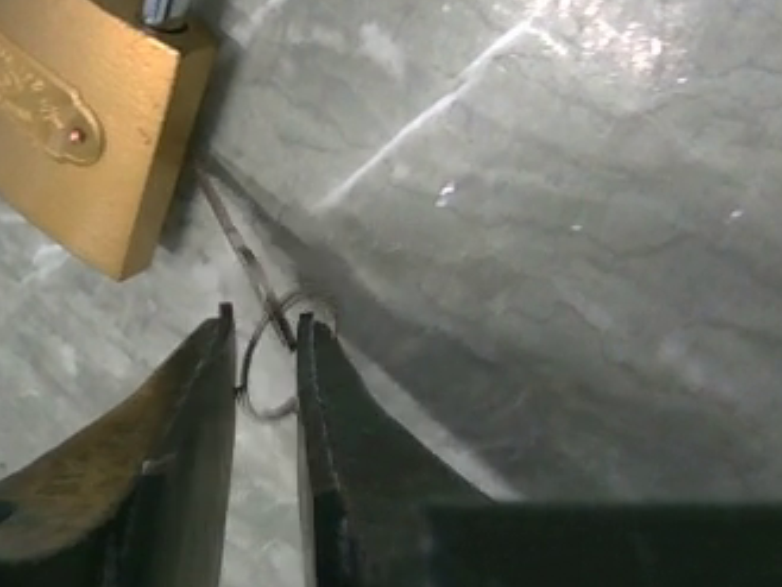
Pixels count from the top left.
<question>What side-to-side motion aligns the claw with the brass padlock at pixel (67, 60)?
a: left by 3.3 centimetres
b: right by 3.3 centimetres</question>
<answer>a</answer>
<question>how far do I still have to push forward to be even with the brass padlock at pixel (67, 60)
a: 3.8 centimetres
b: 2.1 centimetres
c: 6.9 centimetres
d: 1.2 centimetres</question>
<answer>a</answer>
